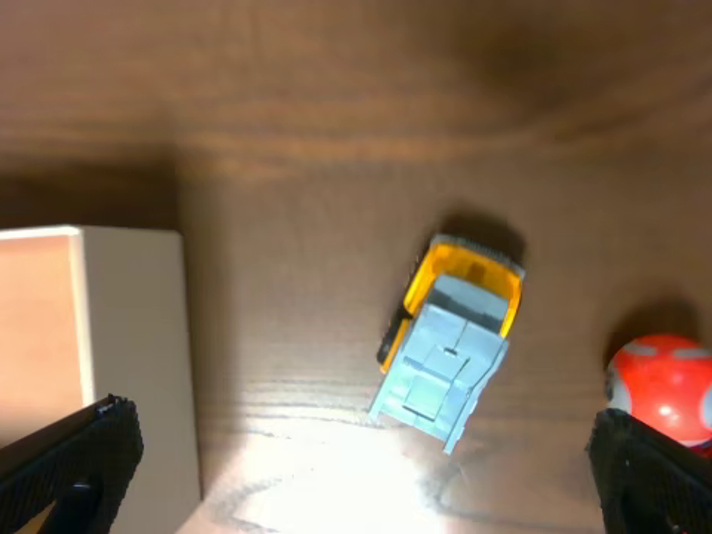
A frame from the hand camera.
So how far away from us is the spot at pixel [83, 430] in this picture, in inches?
3.1
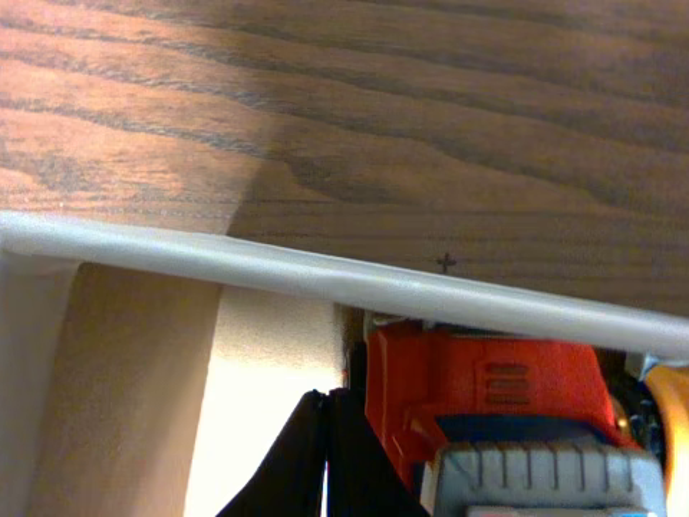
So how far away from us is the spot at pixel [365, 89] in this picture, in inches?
5.6
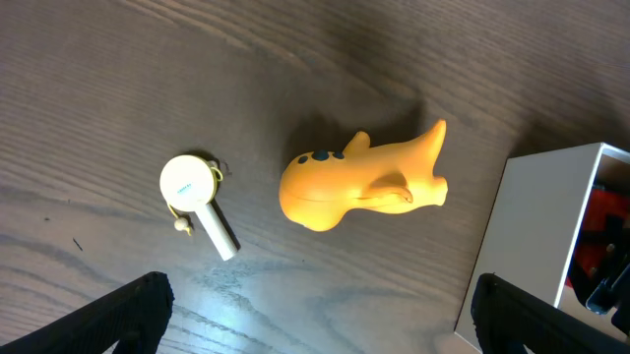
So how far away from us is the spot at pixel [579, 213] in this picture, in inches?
8.8
